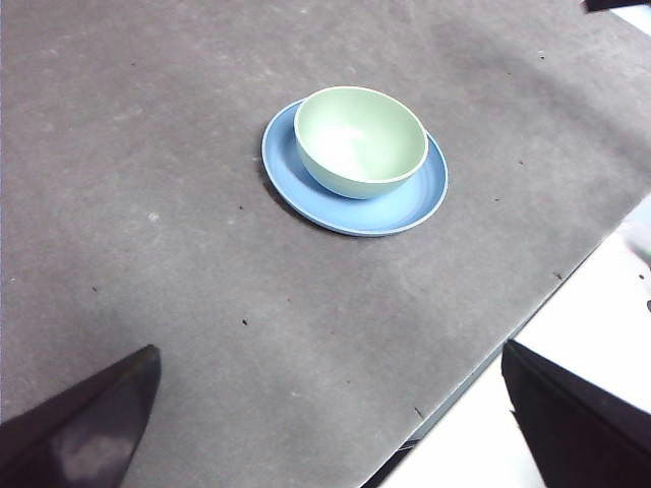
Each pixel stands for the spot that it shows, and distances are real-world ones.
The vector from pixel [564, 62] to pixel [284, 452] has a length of 70.5 cm.
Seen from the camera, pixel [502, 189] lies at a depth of 53.6 cm.
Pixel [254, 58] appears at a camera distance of 58.9 cm.
